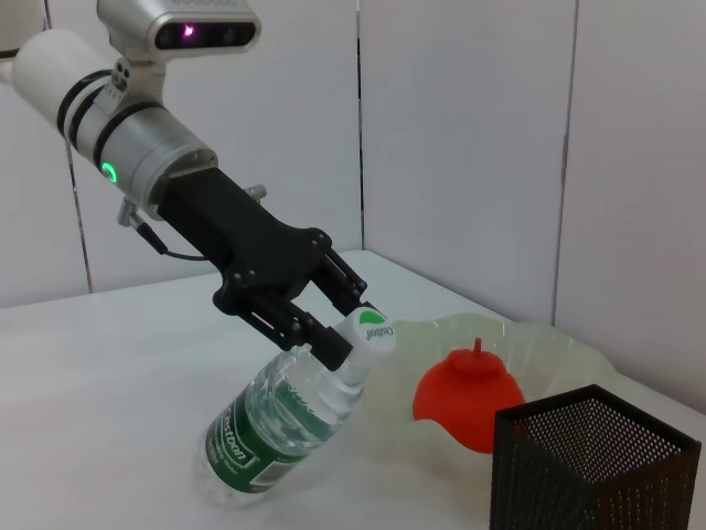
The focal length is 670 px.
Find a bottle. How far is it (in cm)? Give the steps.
Pixel: (298, 402)
Endpoints: (260, 373), (327, 439)
Size in the image = sqrt((327 - 260)^2 + (439 - 373)^2) = 94 px
Real size: about 5.8 cm
Depth = focal length * real size / size in the image = 670 * 5.8 / 94 = 41.3 cm
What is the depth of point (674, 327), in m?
0.585
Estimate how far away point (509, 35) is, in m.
0.701
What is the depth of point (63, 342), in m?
0.727
